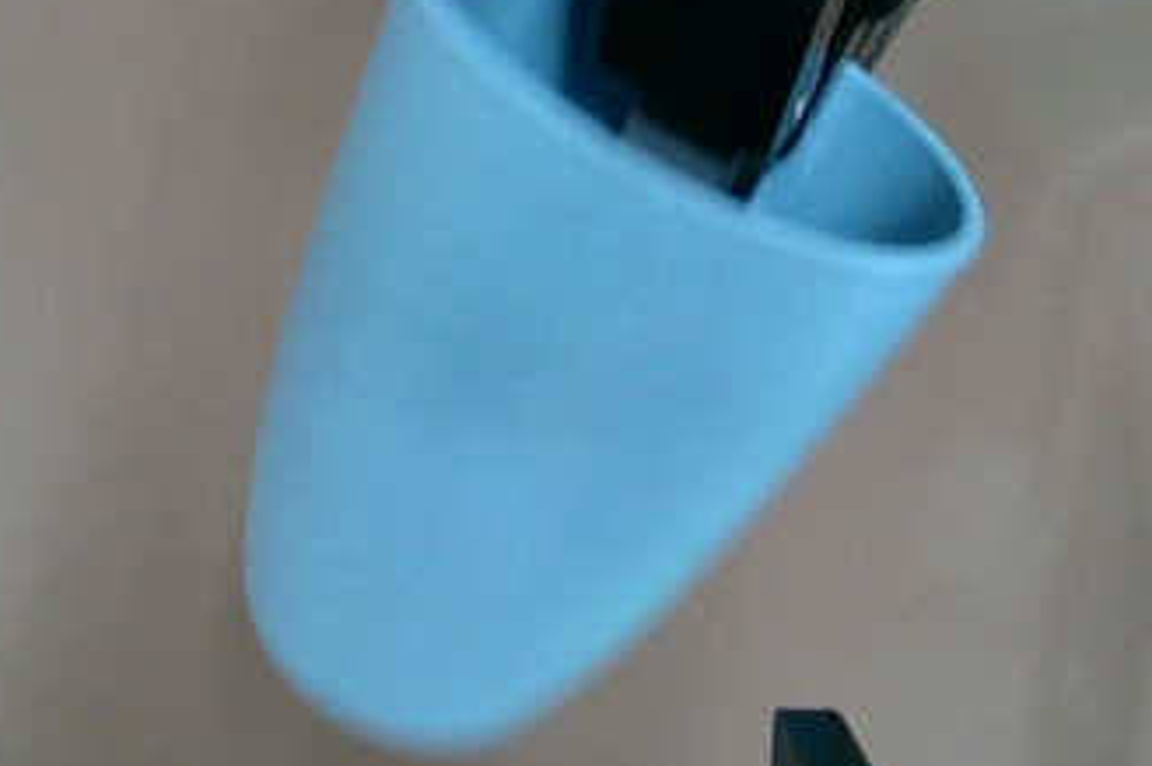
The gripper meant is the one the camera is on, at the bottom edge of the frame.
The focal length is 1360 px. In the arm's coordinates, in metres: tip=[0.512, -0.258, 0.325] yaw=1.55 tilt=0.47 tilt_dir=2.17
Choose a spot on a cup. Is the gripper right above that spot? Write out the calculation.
Cup: pixel (540, 414)
Going straight down, the gripper lands at: (72, 562)
Offset right in the picture ≈ 0.049 m
Offset up in the picture ≈ 0.040 m
Picture right, in the arm's axes = (cos(yaw), sin(yaw)) = (cos(1.55), sin(1.55)) = (0.021, 1.000)
Picture up, in the arm's axes = (-sin(yaw), cos(yaw)) = (-1.000, 0.021)
Move = offset right · picture right + offset up · picture up = 0.049 · (0.021, 1.000) + 0.040 · (-1.000, 0.021) = (-0.039, 0.050) m
New position = tip + move = (0.512, -0.258) + (-0.039, 0.050) = (0.473, -0.208) m
Length of the move = √((-0.039)² + 0.050²) = 0.063 m
Lined up (within 0.02 m)? 0.063 ≥ 0.02, so no
